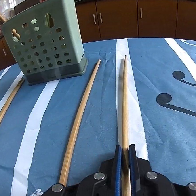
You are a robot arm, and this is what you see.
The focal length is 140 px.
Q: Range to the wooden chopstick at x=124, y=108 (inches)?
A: Approximately 6.3 inches.
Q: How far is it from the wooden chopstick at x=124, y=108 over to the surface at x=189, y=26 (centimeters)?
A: They're about 154.5 centimeters apart.
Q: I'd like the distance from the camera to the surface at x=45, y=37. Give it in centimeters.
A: It's about 19.6 centimeters away.
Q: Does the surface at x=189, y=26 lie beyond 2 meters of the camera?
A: No
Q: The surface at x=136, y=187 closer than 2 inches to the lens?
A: No
